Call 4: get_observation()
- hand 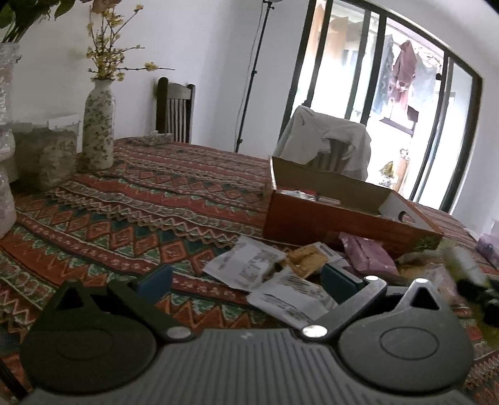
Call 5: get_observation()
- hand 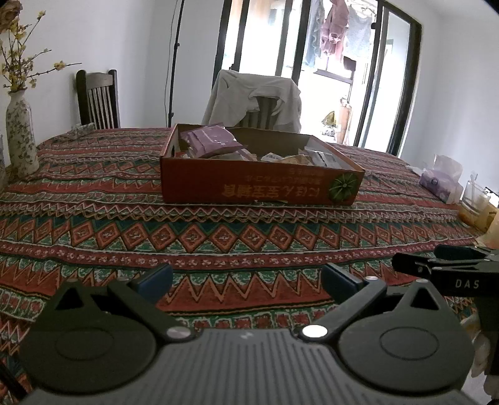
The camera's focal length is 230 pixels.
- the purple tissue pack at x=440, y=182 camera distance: 53 centimetres.
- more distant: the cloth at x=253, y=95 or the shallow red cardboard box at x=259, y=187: The cloth.
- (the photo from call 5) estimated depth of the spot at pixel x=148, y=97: 170 centimetres.
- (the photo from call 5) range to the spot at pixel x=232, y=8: 153 centimetres.
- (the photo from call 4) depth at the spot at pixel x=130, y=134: 72 centimetres.
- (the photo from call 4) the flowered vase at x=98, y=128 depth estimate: 38 centimetres.
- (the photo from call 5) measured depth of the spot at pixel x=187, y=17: 141 centimetres.
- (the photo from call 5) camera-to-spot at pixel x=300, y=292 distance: 22 centimetres.
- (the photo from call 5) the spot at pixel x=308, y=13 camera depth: 160 centimetres.
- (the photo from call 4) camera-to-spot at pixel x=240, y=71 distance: 174 centimetres.
